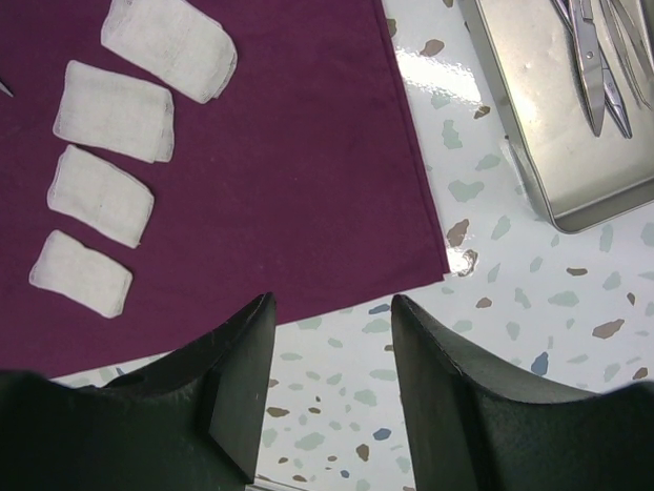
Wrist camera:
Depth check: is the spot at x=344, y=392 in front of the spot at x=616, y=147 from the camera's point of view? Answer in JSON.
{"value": false}
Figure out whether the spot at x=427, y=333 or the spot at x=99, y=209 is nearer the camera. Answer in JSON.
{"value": "spot at x=427, y=333"}
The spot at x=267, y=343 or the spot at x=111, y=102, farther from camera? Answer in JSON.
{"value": "spot at x=111, y=102"}
